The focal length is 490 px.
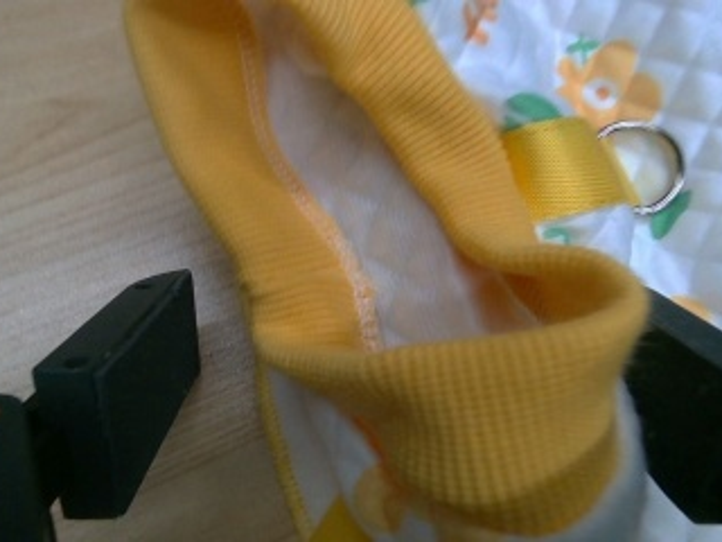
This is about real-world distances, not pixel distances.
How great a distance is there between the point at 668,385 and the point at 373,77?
0.069m

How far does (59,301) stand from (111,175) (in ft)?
0.105

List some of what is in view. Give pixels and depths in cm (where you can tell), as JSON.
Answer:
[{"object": "metal ring", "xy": [648, 168]}, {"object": "orange ribbed cuff", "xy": [445, 382], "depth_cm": 5.2}]

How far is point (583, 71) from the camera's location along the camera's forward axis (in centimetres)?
13.5

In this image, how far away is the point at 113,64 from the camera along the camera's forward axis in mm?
124

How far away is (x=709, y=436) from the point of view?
67mm

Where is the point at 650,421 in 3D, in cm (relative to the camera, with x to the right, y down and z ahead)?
(4.4, 2.3, 7.6)

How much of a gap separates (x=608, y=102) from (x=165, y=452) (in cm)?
13.9

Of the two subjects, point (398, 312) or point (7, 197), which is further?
point (7, 197)

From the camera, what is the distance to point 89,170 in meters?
0.113

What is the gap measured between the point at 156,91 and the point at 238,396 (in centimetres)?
6.1

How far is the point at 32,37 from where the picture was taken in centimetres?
12.2

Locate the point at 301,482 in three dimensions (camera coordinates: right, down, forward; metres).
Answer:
(-0.012, 0.040, 0.093)

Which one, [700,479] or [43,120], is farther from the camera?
[43,120]

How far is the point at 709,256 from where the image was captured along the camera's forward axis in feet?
0.394

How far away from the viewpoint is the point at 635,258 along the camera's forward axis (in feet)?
0.408

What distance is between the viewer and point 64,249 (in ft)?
0.344

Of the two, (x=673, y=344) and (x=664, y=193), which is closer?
(x=673, y=344)
